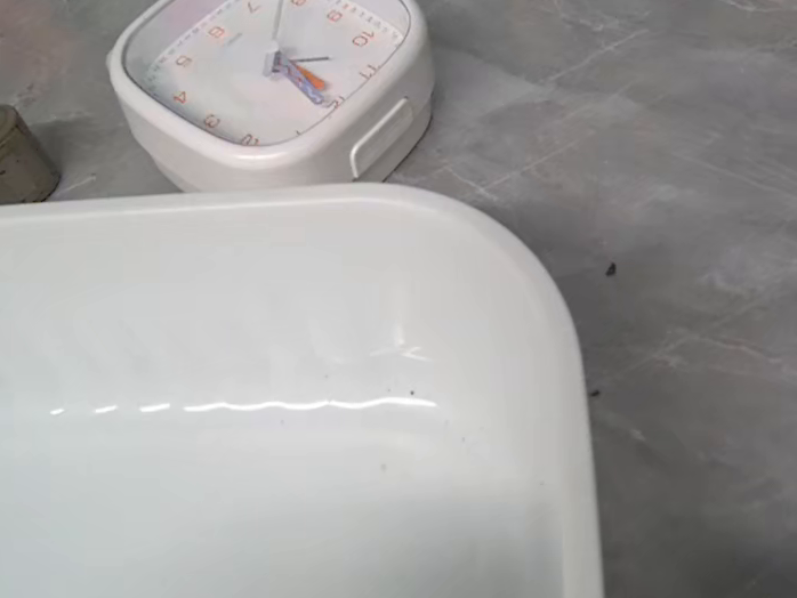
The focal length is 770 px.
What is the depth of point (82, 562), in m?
0.192
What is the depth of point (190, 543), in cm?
19.1
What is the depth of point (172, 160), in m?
0.244
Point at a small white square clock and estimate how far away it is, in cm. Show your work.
Position in the image: (274, 61)
Endpoints: (110, 75), (430, 52)
Apparent size = √((430 − 110)² + (75 − 52)²) = 321 px
True size ≈ 10.3 cm
Depth = focal length × true size / apparent size = 770 × 10.3 / 321 = 24.7 cm
